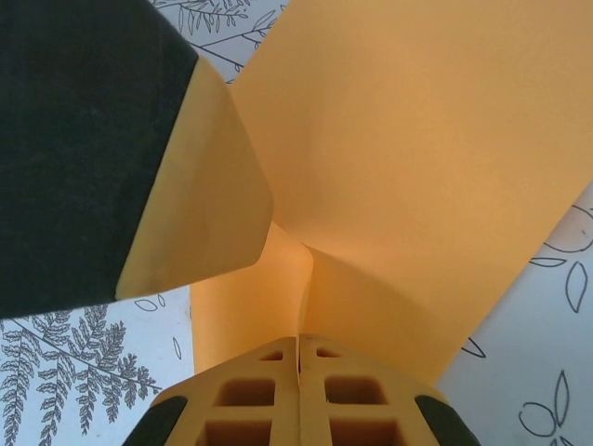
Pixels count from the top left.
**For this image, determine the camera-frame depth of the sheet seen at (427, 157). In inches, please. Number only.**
3.6

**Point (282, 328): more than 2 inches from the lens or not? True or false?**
true

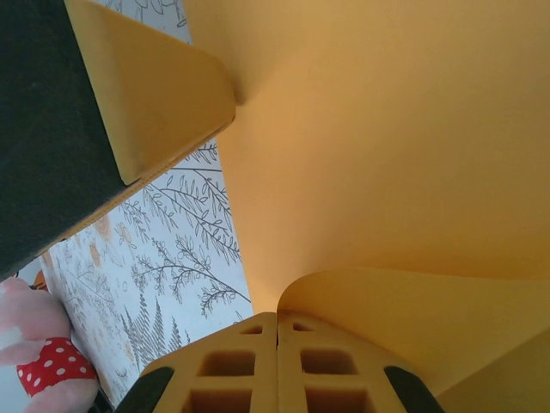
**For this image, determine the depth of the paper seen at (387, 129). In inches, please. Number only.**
2.7

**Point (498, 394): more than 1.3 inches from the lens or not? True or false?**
true

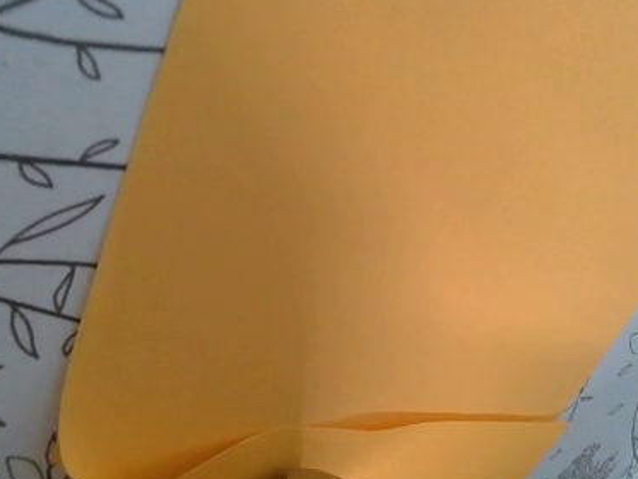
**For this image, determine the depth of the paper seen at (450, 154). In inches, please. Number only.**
3.2

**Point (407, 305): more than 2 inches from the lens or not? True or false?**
true

